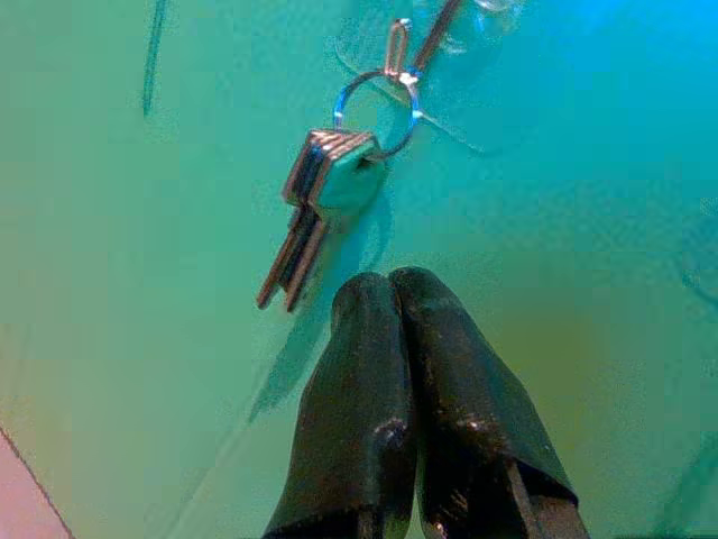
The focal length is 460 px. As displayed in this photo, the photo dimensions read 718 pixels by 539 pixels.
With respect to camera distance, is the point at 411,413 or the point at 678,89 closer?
the point at 411,413

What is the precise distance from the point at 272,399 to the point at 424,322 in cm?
8.4

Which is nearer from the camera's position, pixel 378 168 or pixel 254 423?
pixel 378 168

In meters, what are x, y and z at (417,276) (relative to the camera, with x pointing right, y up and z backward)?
(0.013, -0.003, -0.100)

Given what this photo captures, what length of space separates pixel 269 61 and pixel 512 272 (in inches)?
3.30

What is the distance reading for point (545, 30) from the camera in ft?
0.311

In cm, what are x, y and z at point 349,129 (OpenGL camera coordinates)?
(-0.2, 3.5, -11.8)

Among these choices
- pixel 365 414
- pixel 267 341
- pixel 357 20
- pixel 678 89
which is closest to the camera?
pixel 365 414

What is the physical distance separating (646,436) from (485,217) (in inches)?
2.29

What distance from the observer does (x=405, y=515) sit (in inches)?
2.47

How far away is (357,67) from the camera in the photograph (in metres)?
0.112

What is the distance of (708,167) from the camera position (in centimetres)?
8.8

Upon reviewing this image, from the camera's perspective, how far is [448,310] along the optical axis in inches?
3.19

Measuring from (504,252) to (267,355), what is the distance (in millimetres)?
77

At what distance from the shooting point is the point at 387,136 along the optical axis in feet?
0.376

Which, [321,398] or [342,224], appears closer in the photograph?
[321,398]

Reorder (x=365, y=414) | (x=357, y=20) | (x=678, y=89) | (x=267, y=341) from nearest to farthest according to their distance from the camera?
(x=365, y=414) < (x=678, y=89) < (x=357, y=20) < (x=267, y=341)

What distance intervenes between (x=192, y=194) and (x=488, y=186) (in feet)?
0.297

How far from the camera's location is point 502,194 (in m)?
0.104

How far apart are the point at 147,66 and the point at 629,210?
0.462 ft

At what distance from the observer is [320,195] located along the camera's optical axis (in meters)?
0.106

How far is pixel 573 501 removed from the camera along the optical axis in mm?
60

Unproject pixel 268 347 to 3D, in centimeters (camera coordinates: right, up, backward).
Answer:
(-2.8, -2.6, -13.9)
